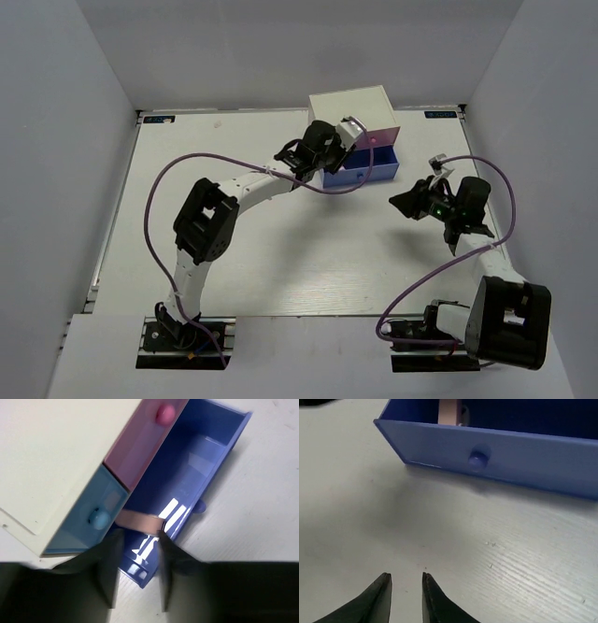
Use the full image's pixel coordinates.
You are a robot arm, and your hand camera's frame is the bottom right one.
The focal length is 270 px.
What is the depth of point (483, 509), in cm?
28.3
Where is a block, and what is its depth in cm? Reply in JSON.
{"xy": [450, 406], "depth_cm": 29.2}
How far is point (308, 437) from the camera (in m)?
0.459
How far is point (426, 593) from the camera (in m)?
0.115
